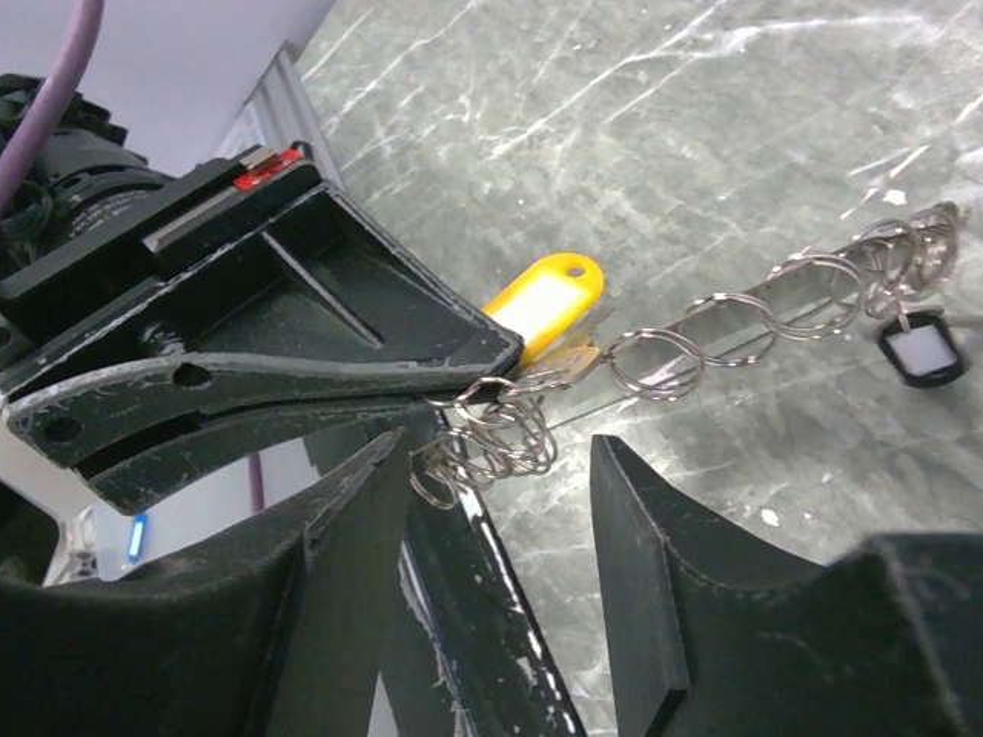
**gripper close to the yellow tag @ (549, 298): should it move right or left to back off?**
Left

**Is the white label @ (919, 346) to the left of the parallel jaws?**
No

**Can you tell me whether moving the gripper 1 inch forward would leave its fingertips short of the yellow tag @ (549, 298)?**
Yes

